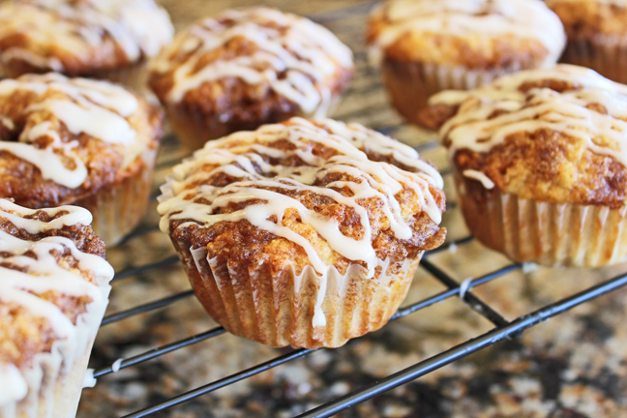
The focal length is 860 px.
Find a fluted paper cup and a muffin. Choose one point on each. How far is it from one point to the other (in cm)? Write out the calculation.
Fluted paper cup: at (294, 300), depth ≈ 22.8 cm
Muffin: at (303, 228), depth ≈ 22.1 cm
Offset in the image plane ≈ 1.9 cm
Depth offset = 22.8 - 22.1 = 0.7 cm
Total distance = √(offset in the image plane² + depth offset²) = √(1.9² + 0.7²) = 2.0 cm
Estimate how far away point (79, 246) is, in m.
0.213
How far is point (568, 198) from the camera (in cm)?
24.7
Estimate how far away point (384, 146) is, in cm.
25.2
